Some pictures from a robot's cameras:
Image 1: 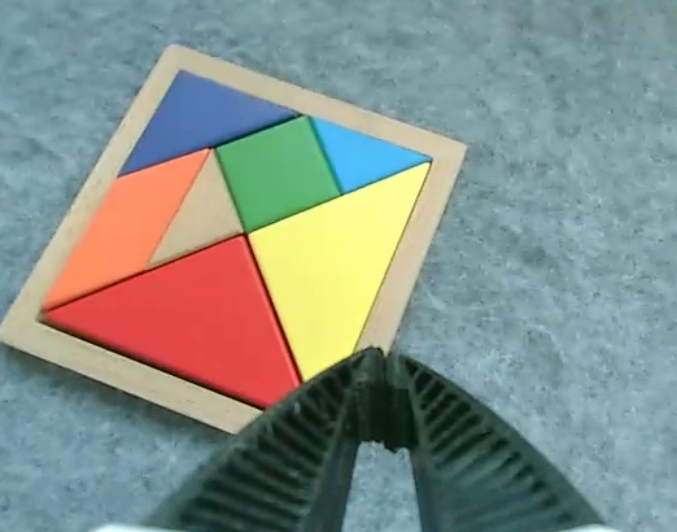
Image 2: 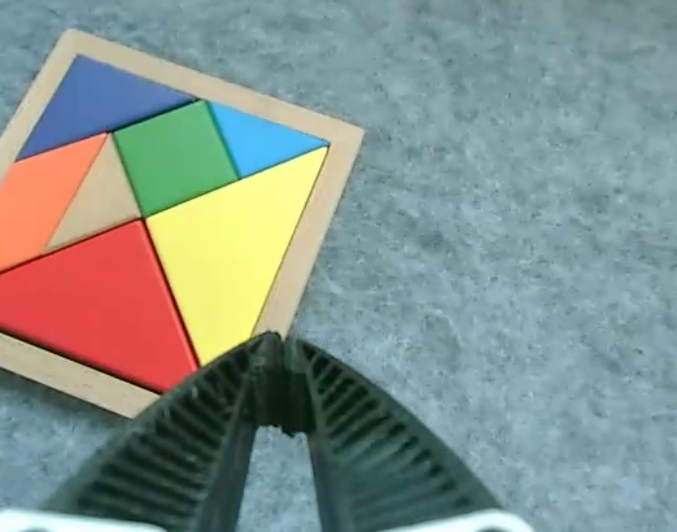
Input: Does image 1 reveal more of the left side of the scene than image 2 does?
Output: Yes.
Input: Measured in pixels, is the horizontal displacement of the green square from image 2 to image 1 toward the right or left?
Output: Right.
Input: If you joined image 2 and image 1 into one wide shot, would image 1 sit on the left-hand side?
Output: Yes.
